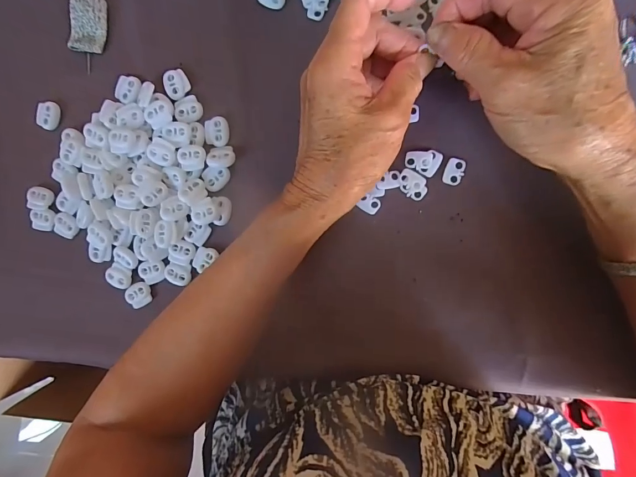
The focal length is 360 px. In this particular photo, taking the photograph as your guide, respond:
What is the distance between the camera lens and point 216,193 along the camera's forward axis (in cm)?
27.4

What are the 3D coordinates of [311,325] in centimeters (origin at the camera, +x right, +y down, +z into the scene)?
(-0.6, 6.5, 26.5)

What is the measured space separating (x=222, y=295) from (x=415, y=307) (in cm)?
14.4

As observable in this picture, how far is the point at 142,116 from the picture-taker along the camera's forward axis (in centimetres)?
26.4

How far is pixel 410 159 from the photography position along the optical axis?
26.6cm

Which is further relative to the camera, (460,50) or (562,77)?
(460,50)

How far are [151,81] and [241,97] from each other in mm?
73

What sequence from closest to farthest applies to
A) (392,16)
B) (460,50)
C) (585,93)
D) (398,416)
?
(585,93) → (460,50) → (398,416) → (392,16)

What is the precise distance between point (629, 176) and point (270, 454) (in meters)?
0.24

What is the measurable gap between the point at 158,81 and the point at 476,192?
251mm

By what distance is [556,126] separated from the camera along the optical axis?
0.19 m

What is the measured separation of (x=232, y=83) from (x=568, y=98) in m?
0.21

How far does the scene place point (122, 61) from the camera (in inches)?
10.62

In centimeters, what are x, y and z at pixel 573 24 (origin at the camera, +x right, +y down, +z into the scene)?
(11.8, -10.0, 17.9)

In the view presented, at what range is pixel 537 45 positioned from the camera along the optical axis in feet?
0.62

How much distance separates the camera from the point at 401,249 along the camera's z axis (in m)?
0.28

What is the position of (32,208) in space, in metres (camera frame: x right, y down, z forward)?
(-0.239, -0.025, 0.278)

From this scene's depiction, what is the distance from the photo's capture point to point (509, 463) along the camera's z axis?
22.1 cm

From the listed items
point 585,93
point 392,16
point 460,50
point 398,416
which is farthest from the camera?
point 392,16

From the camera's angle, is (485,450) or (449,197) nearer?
(485,450)

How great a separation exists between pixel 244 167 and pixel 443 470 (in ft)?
0.77

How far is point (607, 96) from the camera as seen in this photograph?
183 millimetres

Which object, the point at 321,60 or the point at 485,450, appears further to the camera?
the point at 485,450
